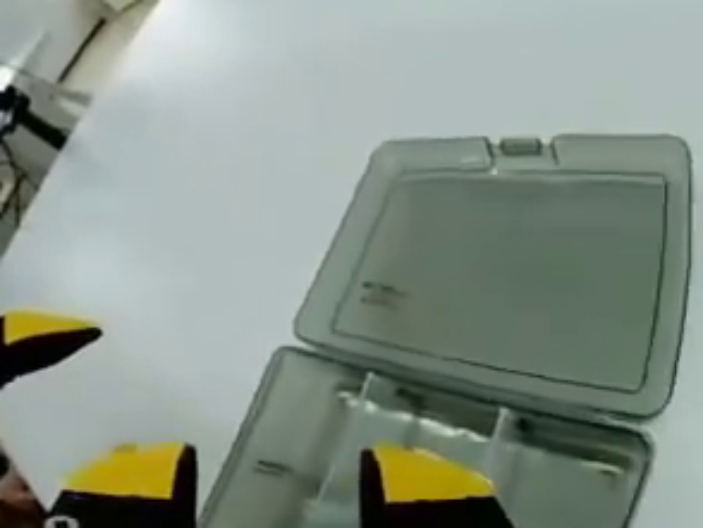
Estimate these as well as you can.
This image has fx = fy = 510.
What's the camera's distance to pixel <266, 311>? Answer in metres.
0.302m

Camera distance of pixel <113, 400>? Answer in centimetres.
34.0cm

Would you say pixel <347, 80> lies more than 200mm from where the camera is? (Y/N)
Y

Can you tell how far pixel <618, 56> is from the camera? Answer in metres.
0.245m

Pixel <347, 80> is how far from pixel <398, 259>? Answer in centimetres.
18.8cm

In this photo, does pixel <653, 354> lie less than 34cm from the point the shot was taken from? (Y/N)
Y

